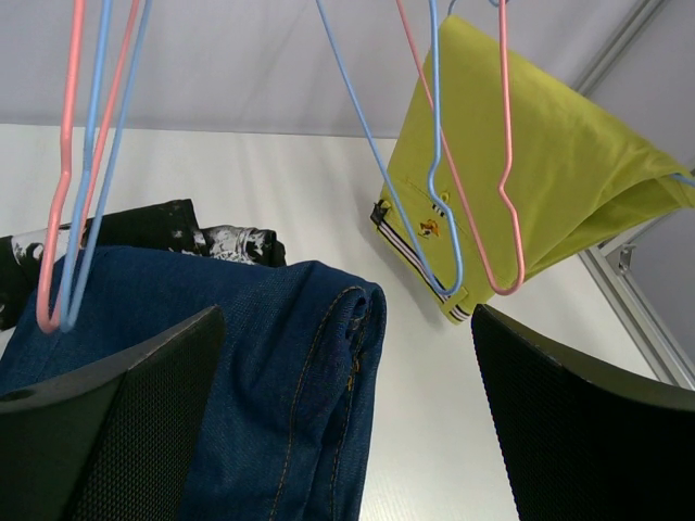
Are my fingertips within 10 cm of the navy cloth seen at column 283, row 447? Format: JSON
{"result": false}

